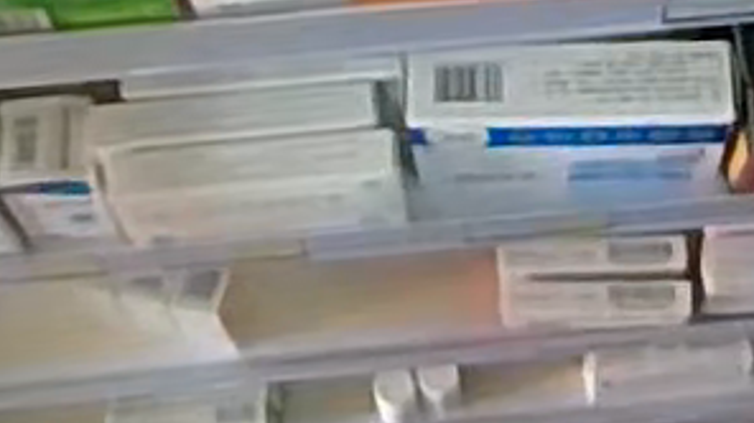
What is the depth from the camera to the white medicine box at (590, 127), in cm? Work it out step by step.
Edges: (407, 138), (737, 111)
Physical size across the line of sight ~ 14.6 cm
Size in the image = sqrt((737 - 407)**2 + (138 - 111)**2) = 331 px
Focal length ~ 1670 px
Depth = focal length * physical size / size in the image = 1670 * 14.6 / 331 = 73.7 cm
